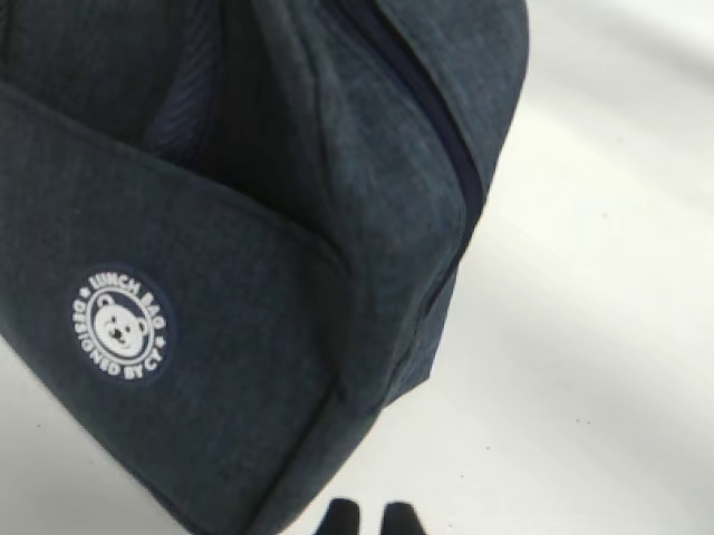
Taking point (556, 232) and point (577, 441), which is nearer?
point (577, 441)

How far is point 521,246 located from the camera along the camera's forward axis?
307 millimetres

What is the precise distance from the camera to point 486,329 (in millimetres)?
275

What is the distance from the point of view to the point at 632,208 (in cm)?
33.3

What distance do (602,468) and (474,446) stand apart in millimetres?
57

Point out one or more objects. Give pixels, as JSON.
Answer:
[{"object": "round white bear logo", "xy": [121, 328]}, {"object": "bag", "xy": [223, 223]}]

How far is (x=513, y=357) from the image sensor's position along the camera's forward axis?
10.56 inches

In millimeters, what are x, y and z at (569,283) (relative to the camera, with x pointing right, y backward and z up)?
(114, -297, -18)

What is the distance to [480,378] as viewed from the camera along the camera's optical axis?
26.0 centimetres

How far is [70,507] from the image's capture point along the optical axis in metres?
0.210

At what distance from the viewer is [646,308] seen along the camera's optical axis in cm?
29.3

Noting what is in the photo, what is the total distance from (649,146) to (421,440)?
0.846ft

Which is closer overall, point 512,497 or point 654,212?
point 512,497

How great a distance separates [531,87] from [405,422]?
0.853 feet

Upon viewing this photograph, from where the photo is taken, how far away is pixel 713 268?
12.35 inches

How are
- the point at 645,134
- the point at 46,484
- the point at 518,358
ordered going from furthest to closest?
the point at 645,134 → the point at 518,358 → the point at 46,484

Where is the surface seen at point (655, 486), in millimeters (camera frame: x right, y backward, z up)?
(130, -241, -103)

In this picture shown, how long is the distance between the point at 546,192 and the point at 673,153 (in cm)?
10.4
